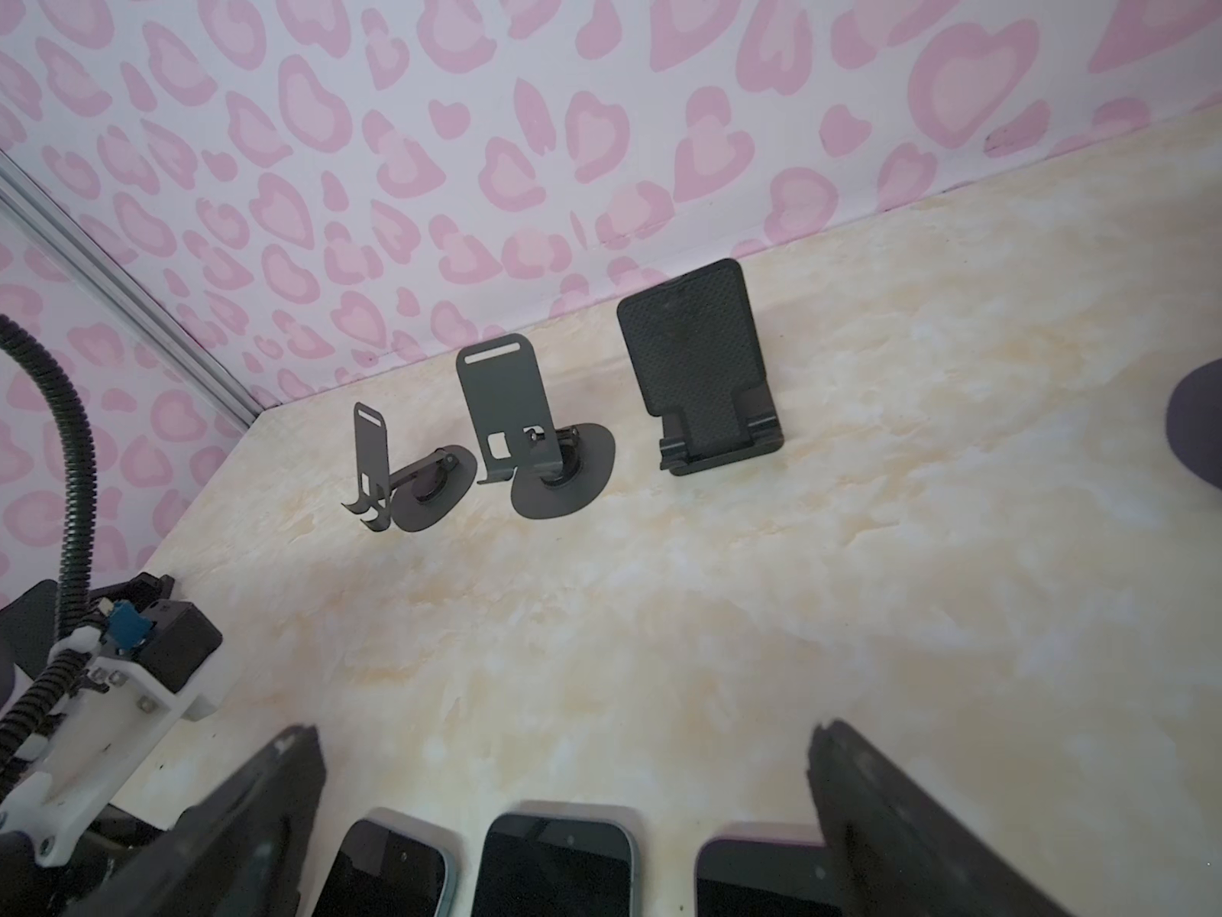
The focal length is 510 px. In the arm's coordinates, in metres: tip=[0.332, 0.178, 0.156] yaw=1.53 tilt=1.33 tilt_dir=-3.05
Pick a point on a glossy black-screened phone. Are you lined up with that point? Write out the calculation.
Glossy black-screened phone: pixel (756, 876)
Where the gripper would land if lowered vertically: (733, 896)
Error right in the image ≈ 0.009 m
Error up in the image ≈ 0.004 m
Image right, in the arm's axes = (cos(yaw), sin(yaw)) = (cos(1.53), sin(1.53)) = (0.041, 0.999)
Image up, in the arm's axes = (-sin(yaw), cos(yaw)) = (-0.999, 0.041)
Move = error right × image right + error up × image up = 0.009 × (0.041, 0.999) + 0.004 × (-0.999, 0.041) = (-0.004, 0.009) m
New position = tip + move = (0.332, 0.178) + (-0.004, 0.009) = (0.328, 0.187) m
Distance to move = √((-0.004)² + 0.009²) = 0.010 m
Lined up (within 0.02 m)? 0.010 < 0.02, so yes
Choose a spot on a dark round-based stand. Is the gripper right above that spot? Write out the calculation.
Dark round-based stand: pixel (542, 498)
Where the gripper would land if lowered vertically: (733, 896)
Error right in the image ≈ -0.082 m
Error up in the image ≈ 0.216 m
Image right, in the arm's axes = (cos(yaw), sin(yaw)) = (cos(1.53), sin(1.53)) = (0.041, 0.999)
Image up, in the arm's axes = (-sin(yaw), cos(yaw)) = (-0.999, 0.041)
Move = error right × image right + error up × image up = -0.082 × (0.041, 0.999) + 0.216 × (-0.999, 0.041) = (-0.219, -0.073) m
New position = tip + move = (0.332, 0.178) + (-0.219, -0.073) = (0.113, 0.105) m
Distance to move = √((-0.219)² + (-0.073)²) = 0.231 m
Lined up (within 0.02 m)? 0.231 ≥ 0.02, so no
